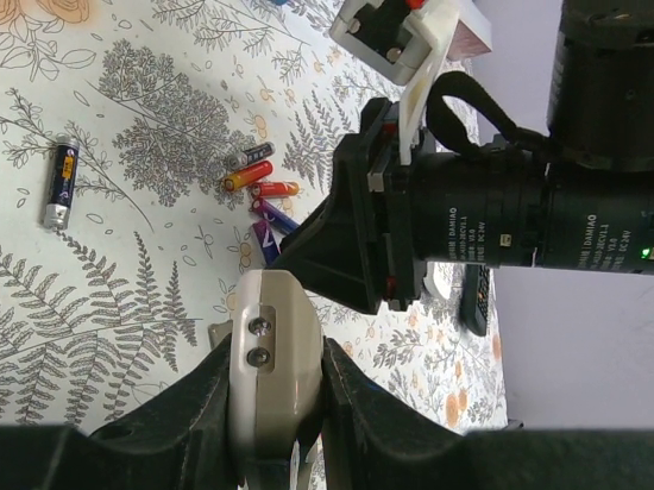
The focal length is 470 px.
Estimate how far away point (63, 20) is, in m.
0.223
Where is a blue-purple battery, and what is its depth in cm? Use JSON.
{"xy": [263, 232], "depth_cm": 31.4}
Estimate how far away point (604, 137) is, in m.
0.168
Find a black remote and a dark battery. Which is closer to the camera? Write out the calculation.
Black remote: pixel (475, 303), depth ≈ 59.4 cm
Dark battery: pixel (67, 145), depth ≈ 20.9 cm
Compare the depths: 20.9 < 59.4
Closer to the camera: dark battery
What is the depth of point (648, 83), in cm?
15.1
